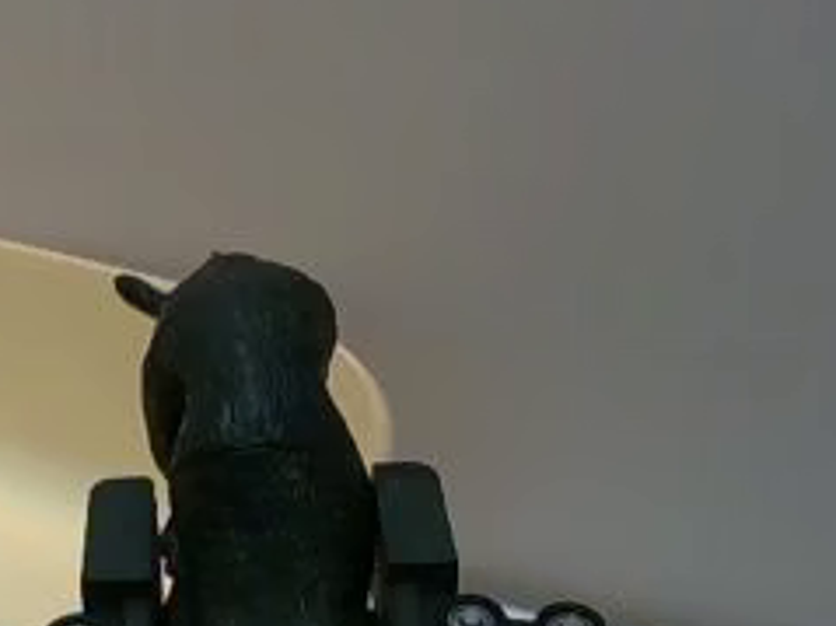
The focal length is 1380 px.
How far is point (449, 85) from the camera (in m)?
0.305
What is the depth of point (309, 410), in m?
0.166
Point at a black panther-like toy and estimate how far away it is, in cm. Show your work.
Location: (257, 512)
Edge pixels: (165, 537), (374, 517)
Size in the image = sqrt((374 - 165)^2 + (537 - 517)^2) = 210 px
Actual size: about 2.4 cm
Depth = focal length * actual size / size in the image = 1380 * 2.4 / 210 = 15.8 cm
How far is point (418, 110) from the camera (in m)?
0.311
